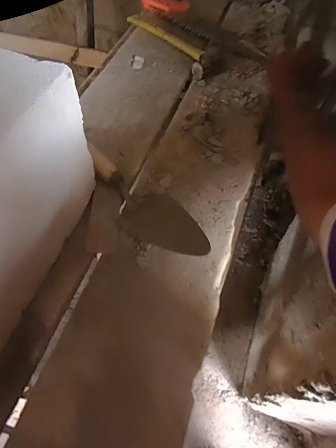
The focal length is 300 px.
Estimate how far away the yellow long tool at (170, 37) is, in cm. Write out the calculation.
Edge pixels: (128, 16), (201, 58)
Real size across the view ≈ 19.4 cm
Size in pixels = √((201 − 128)² + (58 − 16)²) = 84 px
Distance from the camera = focal length × real size / size in pixels = 300 × 19.4 / 84 = 69.3 cm
